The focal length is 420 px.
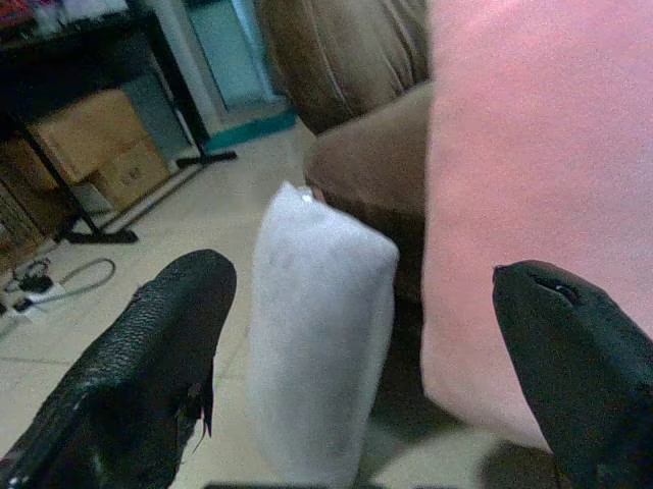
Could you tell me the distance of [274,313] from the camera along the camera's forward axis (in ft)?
1.705

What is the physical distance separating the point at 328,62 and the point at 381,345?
1.371ft

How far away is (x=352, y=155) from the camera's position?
55.6cm

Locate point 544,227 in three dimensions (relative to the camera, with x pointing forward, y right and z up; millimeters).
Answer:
(243, 124, 9)

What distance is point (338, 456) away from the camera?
1.735 ft

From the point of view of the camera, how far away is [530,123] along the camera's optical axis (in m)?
0.241

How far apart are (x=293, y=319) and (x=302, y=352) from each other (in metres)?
0.042

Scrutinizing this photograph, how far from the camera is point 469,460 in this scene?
567 mm

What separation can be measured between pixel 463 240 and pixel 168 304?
25.2 cm

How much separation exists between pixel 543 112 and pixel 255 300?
42.5 centimetres

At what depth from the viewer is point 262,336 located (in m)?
0.547

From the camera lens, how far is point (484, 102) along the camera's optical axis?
264mm

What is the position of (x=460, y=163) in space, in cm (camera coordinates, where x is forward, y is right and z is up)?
(28.6, 8.8, 5.5)

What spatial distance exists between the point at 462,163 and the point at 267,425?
446mm

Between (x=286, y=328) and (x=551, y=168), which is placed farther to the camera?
(x=286, y=328)

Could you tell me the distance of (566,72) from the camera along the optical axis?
0.223 metres

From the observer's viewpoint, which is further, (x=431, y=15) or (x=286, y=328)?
(x=286, y=328)

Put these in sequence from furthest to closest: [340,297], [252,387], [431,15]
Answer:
[252,387], [340,297], [431,15]

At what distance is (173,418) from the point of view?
0.231ft

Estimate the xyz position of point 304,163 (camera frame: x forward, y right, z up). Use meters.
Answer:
(0.671, -0.044, 0.129)

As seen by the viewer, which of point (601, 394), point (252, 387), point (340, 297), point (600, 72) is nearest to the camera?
point (601, 394)

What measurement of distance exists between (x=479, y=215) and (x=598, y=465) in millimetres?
224

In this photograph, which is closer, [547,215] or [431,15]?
[547,215]
